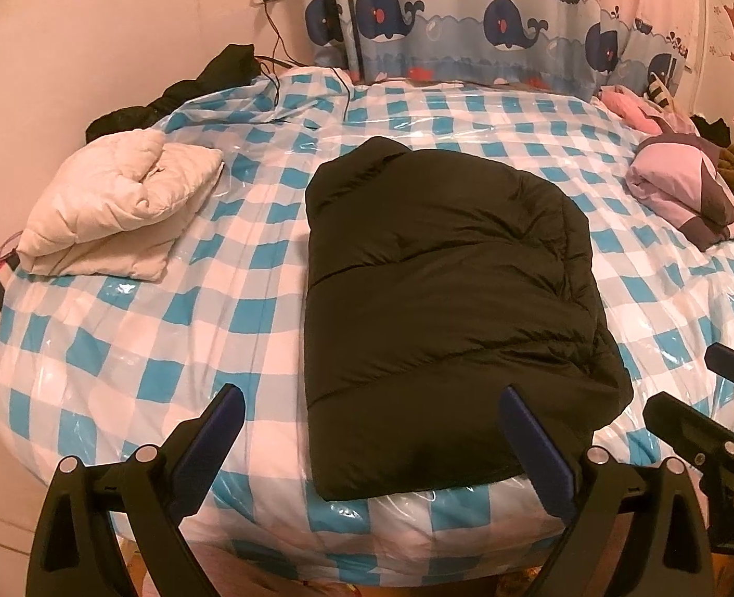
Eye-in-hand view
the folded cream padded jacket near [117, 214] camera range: 30 cm
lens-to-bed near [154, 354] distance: 33 cm
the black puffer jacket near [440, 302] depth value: 22 cm
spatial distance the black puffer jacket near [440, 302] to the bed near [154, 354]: 34 cm
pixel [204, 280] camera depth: 41 cm
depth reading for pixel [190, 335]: 35 cm
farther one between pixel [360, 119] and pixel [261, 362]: pixel [360, 119]
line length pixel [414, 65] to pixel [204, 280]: 102 cm
